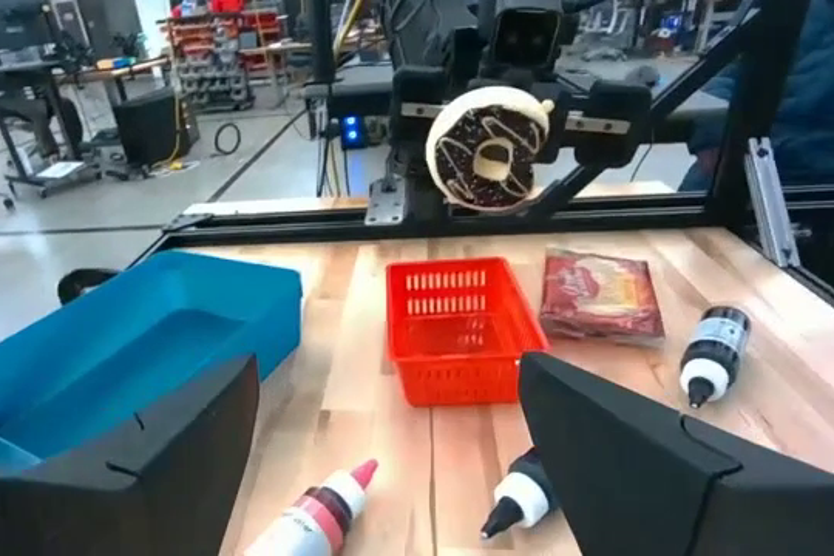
Operator: Find the gripper displacement, left-right and up-down in the camera view, that aligns it with the nozzle at (505, 516). Report lengths in mm. No need to be exact. Positive means right and up.
Robot: 79, -164
Operator: Does the end effector have to travel left to line up with the dark bottle at (711, 357)? (Y/N)
Robot: N
Operator: What distance is the red basket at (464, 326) from the robot's fingertips, in mm? No need to be exact.
Robot: 384
